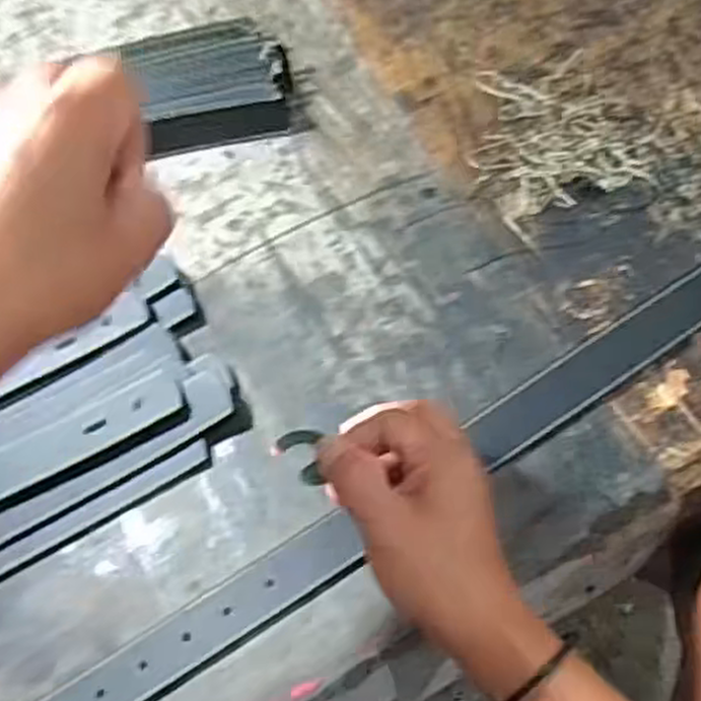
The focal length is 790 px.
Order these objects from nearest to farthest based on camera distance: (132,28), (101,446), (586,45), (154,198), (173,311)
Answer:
(154,198)
(101,446)
(173,311)
(586,45)
(132,28)

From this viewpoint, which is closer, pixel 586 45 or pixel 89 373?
pixel 89 373

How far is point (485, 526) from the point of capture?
0.352 metres

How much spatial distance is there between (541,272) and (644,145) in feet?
0.425

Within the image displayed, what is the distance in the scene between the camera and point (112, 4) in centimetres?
71.4

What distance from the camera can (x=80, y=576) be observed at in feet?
1.459

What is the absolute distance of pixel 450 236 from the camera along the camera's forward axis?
0.528m

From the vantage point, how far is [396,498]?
0.354 metres

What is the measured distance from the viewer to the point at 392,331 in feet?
1.630

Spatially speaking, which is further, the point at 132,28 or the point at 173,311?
the point at 132,28

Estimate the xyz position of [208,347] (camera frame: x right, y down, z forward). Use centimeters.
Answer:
(-8.6, 0.2, 51.1)

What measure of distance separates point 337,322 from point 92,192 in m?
0.240

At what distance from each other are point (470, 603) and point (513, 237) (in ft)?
0.879

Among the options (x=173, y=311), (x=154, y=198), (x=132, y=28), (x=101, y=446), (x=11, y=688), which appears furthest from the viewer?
(x=132, y=28)

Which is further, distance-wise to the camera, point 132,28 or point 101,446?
point 132,28

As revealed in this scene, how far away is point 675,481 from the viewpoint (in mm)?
415

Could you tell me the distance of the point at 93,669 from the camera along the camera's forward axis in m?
0.409

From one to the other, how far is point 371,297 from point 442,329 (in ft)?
0.173

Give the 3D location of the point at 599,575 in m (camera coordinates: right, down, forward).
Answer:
(0.140, 0.127, 0.417)

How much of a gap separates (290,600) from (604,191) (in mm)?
335

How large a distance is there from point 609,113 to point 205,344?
325mm

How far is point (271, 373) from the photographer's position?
493 mm

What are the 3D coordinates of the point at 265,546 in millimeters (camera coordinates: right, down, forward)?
(-46, 110, 434)
